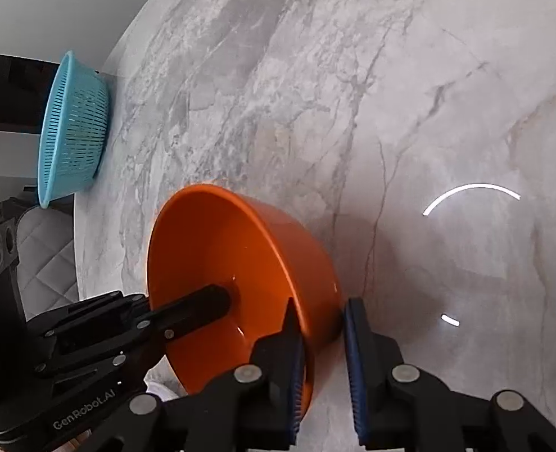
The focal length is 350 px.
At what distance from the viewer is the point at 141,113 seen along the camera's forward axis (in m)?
0.376

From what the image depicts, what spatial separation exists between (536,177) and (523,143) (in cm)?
1.6

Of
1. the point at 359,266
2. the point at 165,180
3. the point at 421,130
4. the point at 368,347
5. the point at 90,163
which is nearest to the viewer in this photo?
the point at 368,347

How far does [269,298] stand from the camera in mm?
163

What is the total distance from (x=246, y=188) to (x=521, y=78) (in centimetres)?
18.1

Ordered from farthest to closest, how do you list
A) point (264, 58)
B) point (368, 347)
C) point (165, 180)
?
point (165, 180), point (264, 58), point (368, 347)

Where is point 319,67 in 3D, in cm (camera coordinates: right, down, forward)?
(2.3, -9.6, 19.2)

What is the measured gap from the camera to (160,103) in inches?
13.38

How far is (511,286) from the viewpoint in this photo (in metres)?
0.119

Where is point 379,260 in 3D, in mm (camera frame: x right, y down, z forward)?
(50, 17, 165)

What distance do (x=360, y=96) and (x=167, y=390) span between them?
0.291 meters

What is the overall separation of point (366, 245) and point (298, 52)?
0.433ft

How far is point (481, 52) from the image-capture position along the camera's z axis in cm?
12.5

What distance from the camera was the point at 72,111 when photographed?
0.387m

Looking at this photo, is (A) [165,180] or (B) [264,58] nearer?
(B) [264,58]

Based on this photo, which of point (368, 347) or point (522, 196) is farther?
point (522, 196)

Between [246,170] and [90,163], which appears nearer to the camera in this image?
[246,170]

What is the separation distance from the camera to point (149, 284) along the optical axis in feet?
0.555

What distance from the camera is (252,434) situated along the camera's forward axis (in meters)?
0.064

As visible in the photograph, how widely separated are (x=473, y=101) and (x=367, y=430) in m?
0.140

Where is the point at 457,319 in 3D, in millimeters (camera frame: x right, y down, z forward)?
(80, 43, 136)

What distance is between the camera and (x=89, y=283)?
535 millimetres

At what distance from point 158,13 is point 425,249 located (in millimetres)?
440
